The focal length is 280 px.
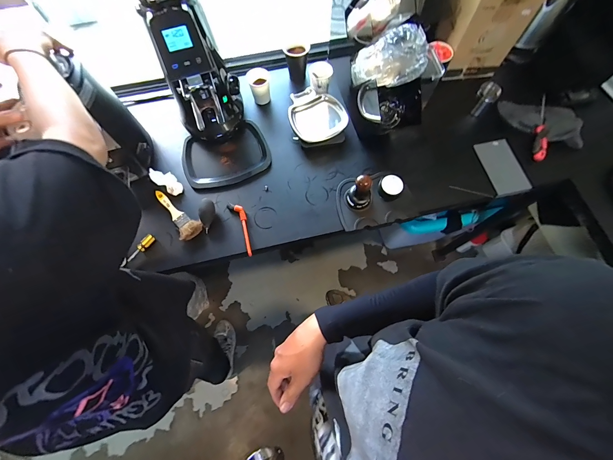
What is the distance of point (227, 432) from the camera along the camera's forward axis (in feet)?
4.47

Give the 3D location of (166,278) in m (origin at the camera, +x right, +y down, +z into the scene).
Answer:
(-0.310, 0.106, 0.620)

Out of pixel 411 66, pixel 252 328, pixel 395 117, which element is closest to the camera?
pixel 411 66

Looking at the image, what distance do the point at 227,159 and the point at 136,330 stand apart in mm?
511

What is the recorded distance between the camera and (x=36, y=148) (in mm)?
337

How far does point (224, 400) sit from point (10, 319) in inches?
54.54

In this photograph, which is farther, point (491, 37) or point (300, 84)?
point (300, 84)

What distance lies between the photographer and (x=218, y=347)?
113.9 cm

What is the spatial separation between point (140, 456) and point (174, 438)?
0.17 metres

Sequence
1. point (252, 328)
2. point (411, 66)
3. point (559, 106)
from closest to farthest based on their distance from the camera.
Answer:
point (411, 66) < point (559, 106) < point (252, 328)

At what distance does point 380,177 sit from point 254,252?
398mm

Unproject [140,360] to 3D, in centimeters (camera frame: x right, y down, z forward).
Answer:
(-27.5, 21.5, 46.2)

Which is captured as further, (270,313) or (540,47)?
(270,313)

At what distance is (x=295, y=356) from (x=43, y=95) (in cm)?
54.4

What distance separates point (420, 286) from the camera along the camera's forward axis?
16.44 inches

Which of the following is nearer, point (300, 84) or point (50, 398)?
point (50, 398)

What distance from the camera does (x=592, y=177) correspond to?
77.5cm

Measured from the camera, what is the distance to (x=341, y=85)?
0.88 metres

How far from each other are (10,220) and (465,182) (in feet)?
3.31

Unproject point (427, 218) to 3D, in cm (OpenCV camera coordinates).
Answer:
(53.4, -5.0, 124.0)

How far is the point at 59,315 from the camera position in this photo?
30.4 centimetres

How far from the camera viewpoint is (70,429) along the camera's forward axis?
0.48 metres

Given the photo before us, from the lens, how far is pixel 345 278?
1636 millimetres
